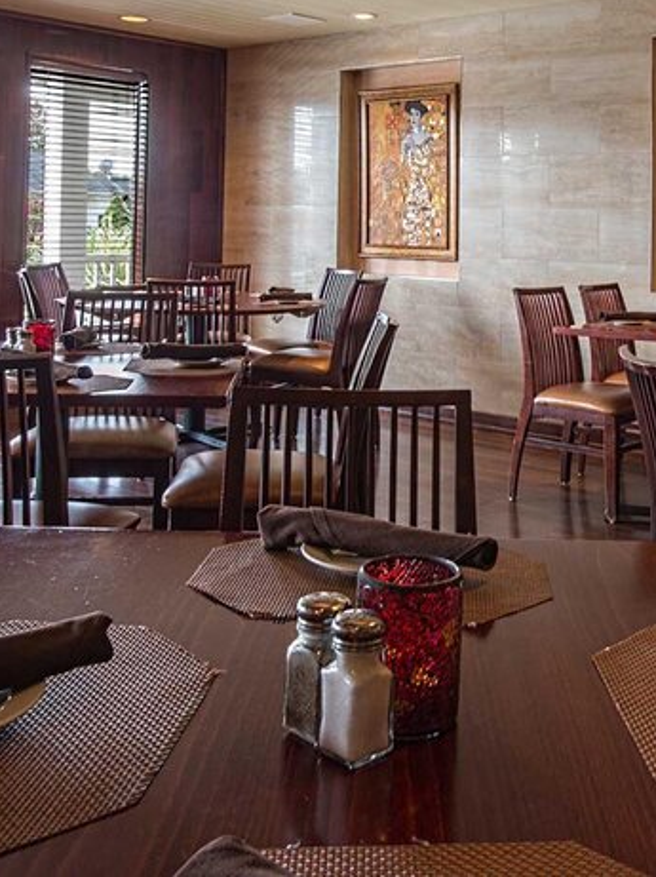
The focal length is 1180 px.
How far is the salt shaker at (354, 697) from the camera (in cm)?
96.3
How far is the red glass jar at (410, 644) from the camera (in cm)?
102.8
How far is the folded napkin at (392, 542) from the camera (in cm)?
148.2
